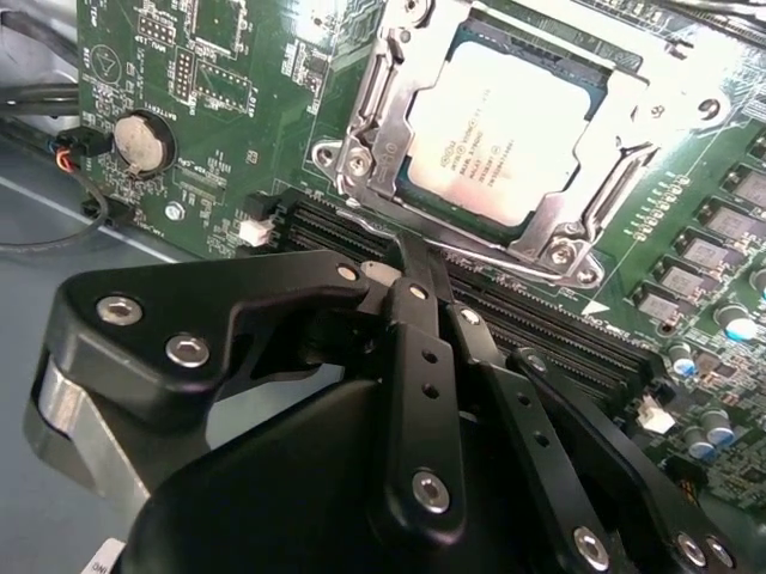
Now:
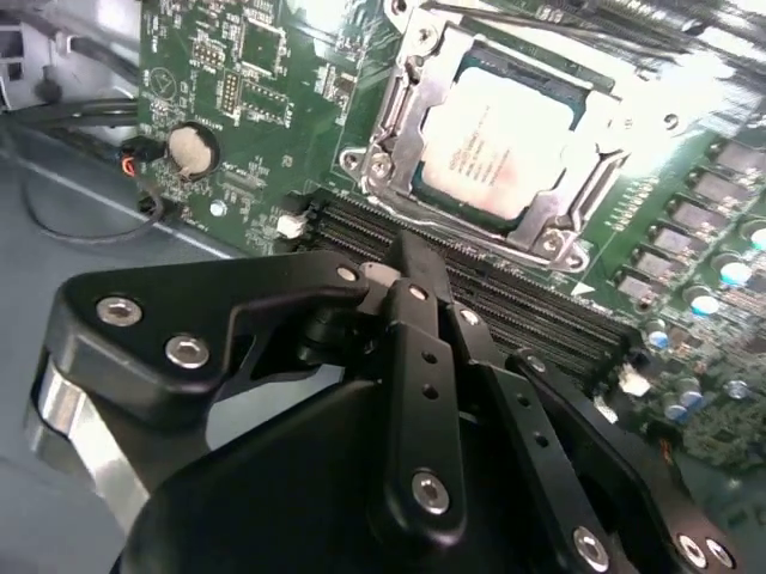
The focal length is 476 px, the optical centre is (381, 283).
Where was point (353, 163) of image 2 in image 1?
[328, 159]
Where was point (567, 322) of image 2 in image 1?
[577, 345]
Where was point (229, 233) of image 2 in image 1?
[188, 240]
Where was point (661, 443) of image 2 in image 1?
[683, 483]
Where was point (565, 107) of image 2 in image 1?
[581, 91]
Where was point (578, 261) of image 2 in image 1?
[591, 275]
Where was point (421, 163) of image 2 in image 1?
[408, 158]
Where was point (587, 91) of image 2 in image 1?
[608, 71]
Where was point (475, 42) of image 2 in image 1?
[472, 11]
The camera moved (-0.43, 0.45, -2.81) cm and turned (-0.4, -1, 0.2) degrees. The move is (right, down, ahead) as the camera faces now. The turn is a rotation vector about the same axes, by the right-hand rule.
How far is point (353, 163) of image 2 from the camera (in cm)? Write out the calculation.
Same point in image 1: (328, 159)
Lens distortion: small
With the camera's turn undone = (328, 159) rotated by (0.4, 1, -0.2) degrees = (336, 156)
Parallax in x = 336 - 353 = -17 px
Pixels from centre = 336 - 381 = -45 px
Depth = (focal length · move right - pixels from centre · move ahead) / parallax = (476 · (-0.43) - (-45) · (-2.81)) / (-17) = (-204.68 - 126.45) / (-17) = -331.13 / (-17) = 19.5 cm
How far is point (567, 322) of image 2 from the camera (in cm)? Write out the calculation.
Same point in image 1: (577, 345)
Lens distortion: small
With the camera's turn undone = (577, 345) rotated by (0.4, 1, -0.2) degrees = (587, 341)
Parallax in x = 587 - 567 = 20 px
Pixels from centre = 587 - 381 = 206 px
Depth = (focal length · move right - pixels from centre · move ahead) / parallax = (476 · (-0.43) - 206 · (-2.81)) / 20 = (-204.68 - (-578.86)) / 20 = 374.18 / 20 = 18.7 cm
